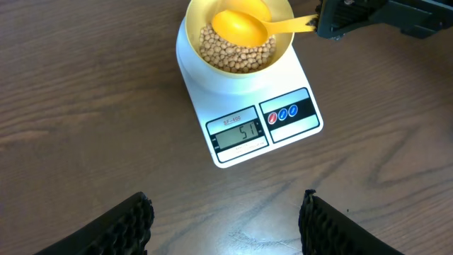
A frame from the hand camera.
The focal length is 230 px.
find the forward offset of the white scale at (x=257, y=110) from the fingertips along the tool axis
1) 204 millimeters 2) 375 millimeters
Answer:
1
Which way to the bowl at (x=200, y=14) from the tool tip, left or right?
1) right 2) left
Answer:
2
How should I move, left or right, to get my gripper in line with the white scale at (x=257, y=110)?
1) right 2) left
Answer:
1
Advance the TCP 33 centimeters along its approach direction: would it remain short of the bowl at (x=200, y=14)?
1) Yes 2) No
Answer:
2
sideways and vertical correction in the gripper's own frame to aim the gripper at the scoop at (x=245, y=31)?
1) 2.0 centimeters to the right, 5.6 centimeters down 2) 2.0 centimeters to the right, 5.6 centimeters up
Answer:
2
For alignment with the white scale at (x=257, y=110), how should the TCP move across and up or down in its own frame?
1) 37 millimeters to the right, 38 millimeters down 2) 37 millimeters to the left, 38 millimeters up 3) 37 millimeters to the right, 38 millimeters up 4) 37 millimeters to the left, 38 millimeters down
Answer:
1
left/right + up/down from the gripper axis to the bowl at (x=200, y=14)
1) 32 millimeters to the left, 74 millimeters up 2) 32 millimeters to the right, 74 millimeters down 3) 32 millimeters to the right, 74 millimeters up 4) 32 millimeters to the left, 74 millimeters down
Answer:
1
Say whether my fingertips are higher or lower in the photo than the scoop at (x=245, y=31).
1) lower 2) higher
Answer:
1
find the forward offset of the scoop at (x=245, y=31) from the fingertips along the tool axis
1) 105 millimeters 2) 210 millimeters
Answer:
2
